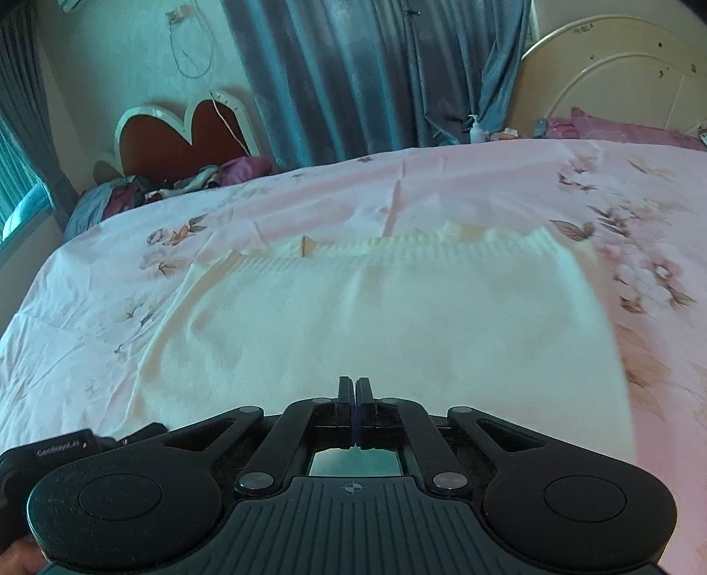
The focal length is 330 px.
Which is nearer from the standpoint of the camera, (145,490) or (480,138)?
(145,490)

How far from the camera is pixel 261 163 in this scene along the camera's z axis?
5.019ft

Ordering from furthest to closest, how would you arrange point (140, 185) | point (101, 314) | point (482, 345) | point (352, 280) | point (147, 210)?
point (140, 185)
point (147, 210)
point (101, 314)
point (352, 280)
point (482, 345)

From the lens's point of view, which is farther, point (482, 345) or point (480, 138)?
point (480, 138)

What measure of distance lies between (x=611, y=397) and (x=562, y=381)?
36 mm

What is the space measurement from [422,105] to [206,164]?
3.907ft

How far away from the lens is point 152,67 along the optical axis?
1213 mm

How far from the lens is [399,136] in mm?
1334

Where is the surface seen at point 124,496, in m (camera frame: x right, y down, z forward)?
(-0.042, 0.035, 0.042)

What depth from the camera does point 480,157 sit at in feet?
1.28

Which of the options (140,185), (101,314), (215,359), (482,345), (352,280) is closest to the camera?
(482,345)

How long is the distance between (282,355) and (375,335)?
0.07 meters

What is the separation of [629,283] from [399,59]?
4.404 feet

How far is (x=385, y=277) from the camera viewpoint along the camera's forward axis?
10.65 inches

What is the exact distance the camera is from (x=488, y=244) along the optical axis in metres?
0.27

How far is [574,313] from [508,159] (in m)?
0.28

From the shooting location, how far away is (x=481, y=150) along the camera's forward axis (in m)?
0.40

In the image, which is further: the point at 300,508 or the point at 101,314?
the point at 101,314

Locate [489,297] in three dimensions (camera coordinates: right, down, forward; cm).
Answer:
(9.8, -0.5, 22.7)

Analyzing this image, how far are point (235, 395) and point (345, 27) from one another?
4.860 feet

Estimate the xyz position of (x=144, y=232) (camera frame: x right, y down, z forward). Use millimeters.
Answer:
(-383, -132, 500)

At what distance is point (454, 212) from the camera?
0.32 metres

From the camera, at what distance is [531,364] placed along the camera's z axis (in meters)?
0.18
